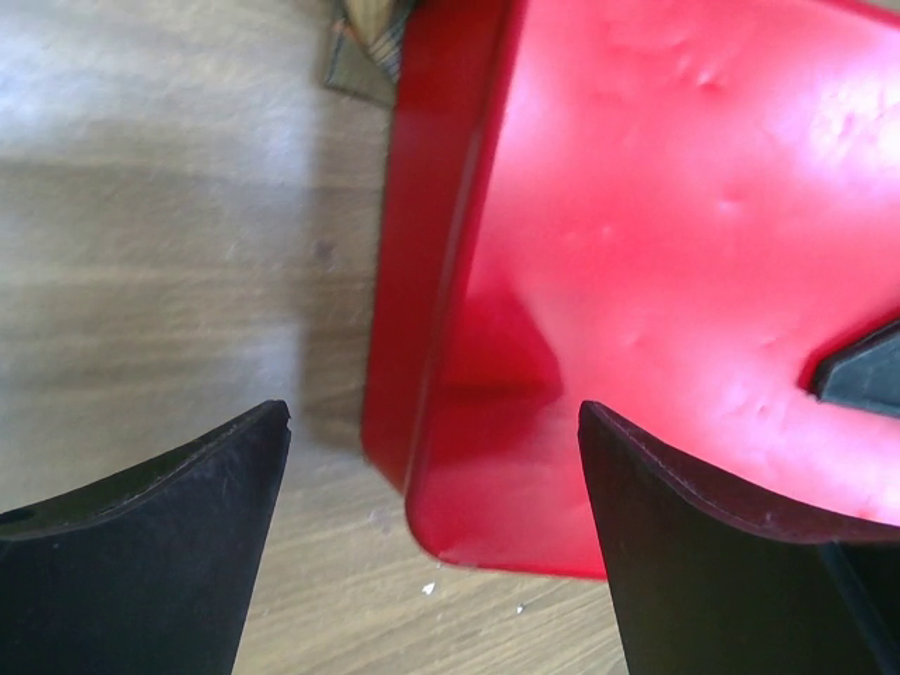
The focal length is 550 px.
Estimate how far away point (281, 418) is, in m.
0.146
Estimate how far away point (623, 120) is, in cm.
14.0
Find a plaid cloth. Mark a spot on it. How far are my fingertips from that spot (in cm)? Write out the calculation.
Where the fingertips would meet: at (430, 413), depth ≈ 14.9 cm
Plaid cloth: at (367, 27), depth ≈ 16.8 cm
Forward = object depth - fingertip depth = 16.8 - 14.9 = 1.9 cm
Right of the fingertips ≈ -2.0 cm
Down from the fingertips ≈ -11.6 cm
Total distance = √(forward² + right² + down²) = √(1.9² + (-2.0)² + (-11.6)²) = 11.9 cm
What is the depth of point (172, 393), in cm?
17.4
